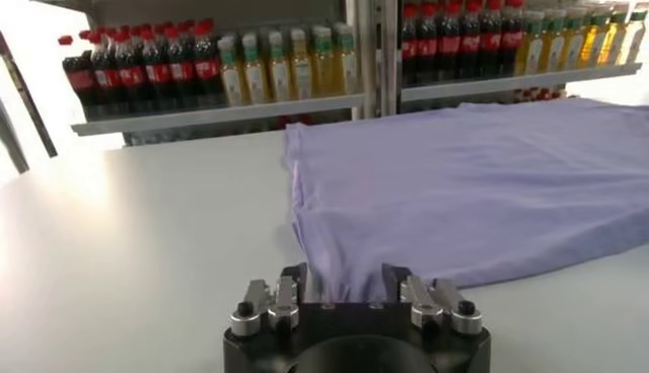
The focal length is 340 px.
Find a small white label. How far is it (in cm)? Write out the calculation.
Location: (280, 69)
Edges: (279, 64), (283, 100)
Span in the image = √((283 - 279)² + (100 - 64)²) = 36 px
Real span ≈ 10.7 cm
Depth = focal length × real span / span in the image = 340 × 10.7 / 36 = 101.1 cm
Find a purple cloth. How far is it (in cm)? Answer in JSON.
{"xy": [481, 195], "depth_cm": 32.8}
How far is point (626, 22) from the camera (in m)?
1.097
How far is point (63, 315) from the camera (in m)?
0.227
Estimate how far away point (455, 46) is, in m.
1.056
